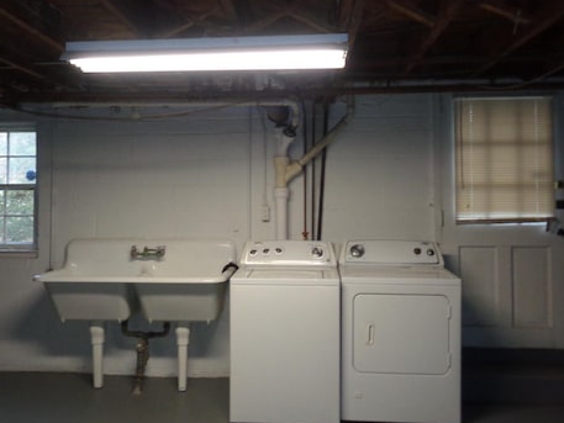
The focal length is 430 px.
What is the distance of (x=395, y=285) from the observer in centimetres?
254

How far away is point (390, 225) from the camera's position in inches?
125

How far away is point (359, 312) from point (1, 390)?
2.51 meters

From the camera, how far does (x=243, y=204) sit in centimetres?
321

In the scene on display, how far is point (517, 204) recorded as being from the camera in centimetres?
315

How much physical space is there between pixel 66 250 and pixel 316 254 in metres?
1.86

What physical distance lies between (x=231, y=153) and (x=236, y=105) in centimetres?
36

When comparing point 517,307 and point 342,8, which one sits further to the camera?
point 517,307

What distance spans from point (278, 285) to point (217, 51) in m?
1.37

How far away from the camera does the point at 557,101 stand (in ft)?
10.2

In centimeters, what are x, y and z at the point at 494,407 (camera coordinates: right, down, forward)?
(133, 122, 284)

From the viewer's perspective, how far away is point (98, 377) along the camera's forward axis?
3022 mm

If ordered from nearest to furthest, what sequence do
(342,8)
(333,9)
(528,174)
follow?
(342,8), (333,9), (528,174)

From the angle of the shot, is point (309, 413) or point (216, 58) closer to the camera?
point (216, 58)

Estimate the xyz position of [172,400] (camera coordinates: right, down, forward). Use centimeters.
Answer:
(-73, 124, 289)

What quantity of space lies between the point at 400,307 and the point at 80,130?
8.57ft

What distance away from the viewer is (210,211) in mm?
3216

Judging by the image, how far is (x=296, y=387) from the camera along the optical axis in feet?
8.38

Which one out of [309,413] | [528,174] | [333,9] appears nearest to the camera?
[333,9]

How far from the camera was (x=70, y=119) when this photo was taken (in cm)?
319

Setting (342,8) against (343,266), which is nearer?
(342,8)

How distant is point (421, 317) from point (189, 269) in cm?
158

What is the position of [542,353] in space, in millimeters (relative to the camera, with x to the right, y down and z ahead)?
(1814, 982, 3143)
